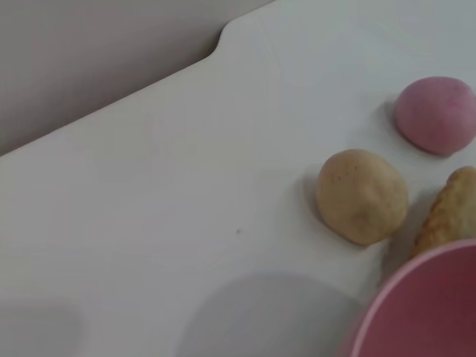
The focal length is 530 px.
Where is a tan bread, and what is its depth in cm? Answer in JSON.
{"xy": [363, 192], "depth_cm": 34.7}
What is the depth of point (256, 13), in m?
0.51
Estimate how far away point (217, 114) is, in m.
0.42
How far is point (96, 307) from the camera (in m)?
0.30
